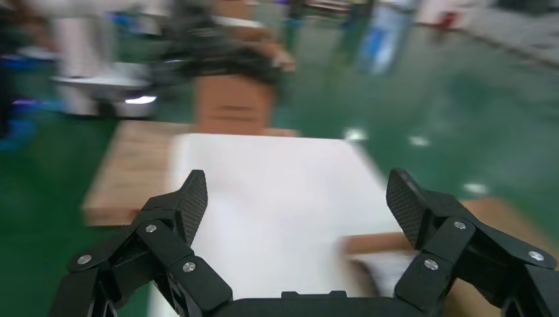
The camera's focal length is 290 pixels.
Question: From the camera's point of view, which is nearer: the surface at (545, 299) or the surface at (444, 209)?
A) the surface at (444, 209)
B) the surface at (545, 299)
Answer: B)

Question: Give me the direct distance from the surface at (109, 244) to the surface at (95, 274). [millimetres]
Answer: 15 mm.

Question: Give me the range from the camera to the surface at (205, 300).
A) 34 mm
B) 72 mm
C) 49 mm
D) 23 mm
Answer: B)

